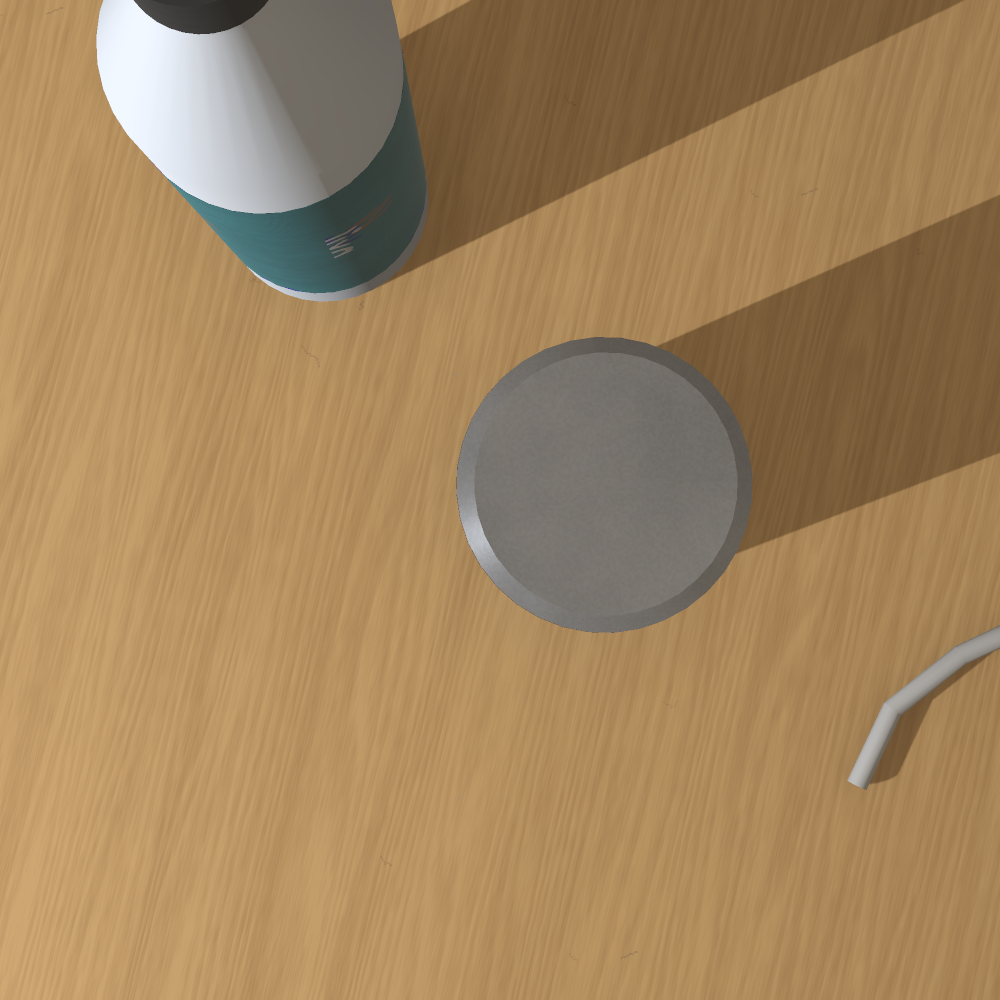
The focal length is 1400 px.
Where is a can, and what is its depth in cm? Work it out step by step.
Pixel: (604, 484)
Opposite edges: (604, 337), (604, 632)
Span in the image = 632 − 337 = 295 px
Physical span ≈ 6.5 cm
Depth = focal length × physical span ÷ span in the image = 1400 × 6.5 ÷ 295 = 30.8 cm
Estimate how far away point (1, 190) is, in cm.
43.2
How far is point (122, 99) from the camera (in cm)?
28.9
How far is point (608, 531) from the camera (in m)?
0.307
